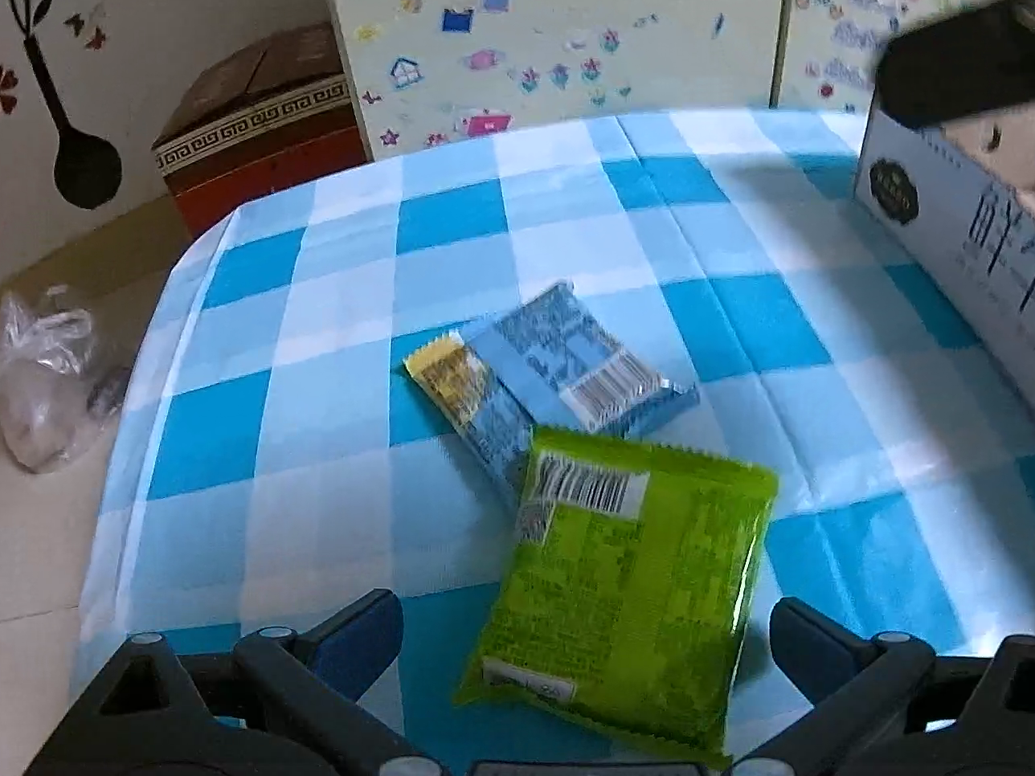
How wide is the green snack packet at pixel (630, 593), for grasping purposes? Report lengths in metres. 0.062
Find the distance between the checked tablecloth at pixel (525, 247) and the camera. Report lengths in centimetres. 25.2
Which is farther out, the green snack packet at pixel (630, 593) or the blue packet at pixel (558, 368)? blue packet
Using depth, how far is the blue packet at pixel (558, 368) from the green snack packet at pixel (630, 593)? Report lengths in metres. 0.079
